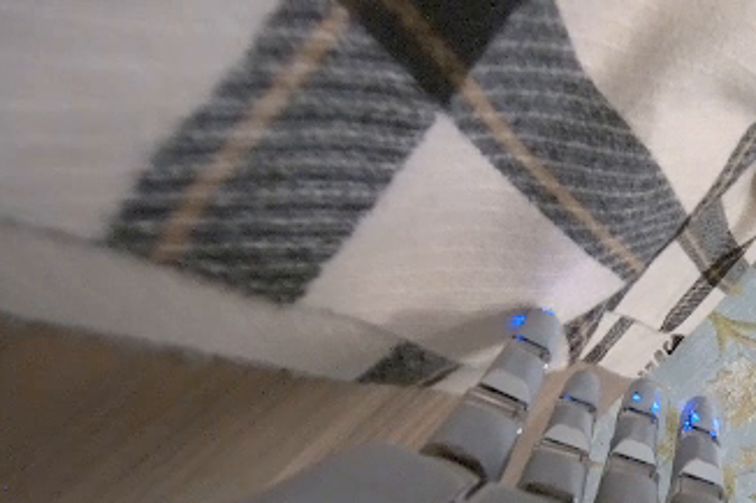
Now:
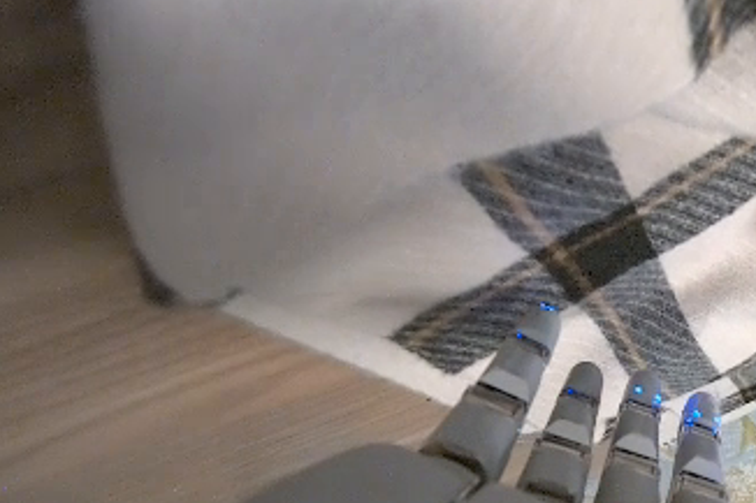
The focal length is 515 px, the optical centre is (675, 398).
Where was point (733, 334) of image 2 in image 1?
[692, 136]
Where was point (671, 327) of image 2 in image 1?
[607, 141]
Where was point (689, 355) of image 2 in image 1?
[646, 181]
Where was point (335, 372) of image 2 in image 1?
[75, 362]
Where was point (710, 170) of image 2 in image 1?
out of view
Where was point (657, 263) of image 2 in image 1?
out of view
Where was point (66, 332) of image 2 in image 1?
out of view
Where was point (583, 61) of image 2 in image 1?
out of view
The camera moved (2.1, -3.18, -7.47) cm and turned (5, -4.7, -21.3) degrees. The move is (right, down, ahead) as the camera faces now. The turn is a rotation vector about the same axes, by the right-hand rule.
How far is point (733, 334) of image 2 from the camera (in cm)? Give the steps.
In image 1: (692, 136)
Lens distortion: small, but non-square pixels can throw off triangulation
Estimated depth ≈ 27.1 cm
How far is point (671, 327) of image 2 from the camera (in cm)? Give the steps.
In image 1: (607, 141)
Lens distortion: small, but non-square pixels can throw off triangulation
Estimated depth ≈ 25.3 cm
